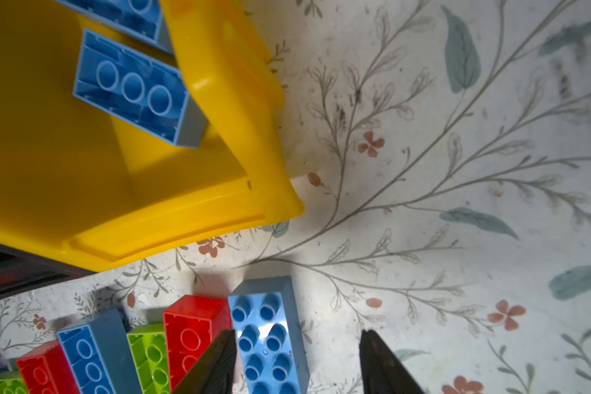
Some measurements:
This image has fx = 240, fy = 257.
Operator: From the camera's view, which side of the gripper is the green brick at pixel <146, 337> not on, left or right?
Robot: right
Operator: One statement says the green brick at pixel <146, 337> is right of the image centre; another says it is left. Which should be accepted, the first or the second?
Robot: the second
